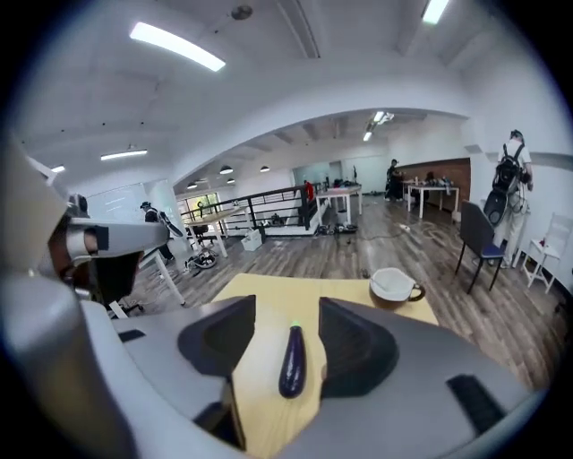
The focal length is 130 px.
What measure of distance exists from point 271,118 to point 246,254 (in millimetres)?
2728

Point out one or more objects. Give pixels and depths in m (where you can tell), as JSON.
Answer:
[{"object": "eggplant", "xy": [292, 360]}, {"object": "cup", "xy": [393, 284]}, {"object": "yellow table", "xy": [269, 304], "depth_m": 0.352}]

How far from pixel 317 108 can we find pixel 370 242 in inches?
99.89

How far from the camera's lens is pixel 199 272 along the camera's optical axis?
6.935 feet

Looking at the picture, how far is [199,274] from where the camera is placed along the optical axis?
2050 millimetres

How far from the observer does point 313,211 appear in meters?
3.569

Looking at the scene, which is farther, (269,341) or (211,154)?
(211,154)

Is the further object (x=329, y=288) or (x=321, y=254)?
(x=321, y=254)

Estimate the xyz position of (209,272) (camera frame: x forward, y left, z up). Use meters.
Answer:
(2.098, 1.389, -0.705)

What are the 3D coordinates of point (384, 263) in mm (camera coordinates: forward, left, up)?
(1511, -1220, -407)

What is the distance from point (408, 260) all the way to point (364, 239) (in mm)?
852

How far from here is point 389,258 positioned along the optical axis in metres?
1.576

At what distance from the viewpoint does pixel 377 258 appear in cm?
163.0

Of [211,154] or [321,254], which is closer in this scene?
[321,254]

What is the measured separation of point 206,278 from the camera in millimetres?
1918

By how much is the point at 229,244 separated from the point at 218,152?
234.8cm

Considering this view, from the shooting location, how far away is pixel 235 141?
267.2cm

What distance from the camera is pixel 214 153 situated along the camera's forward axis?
2.980 m
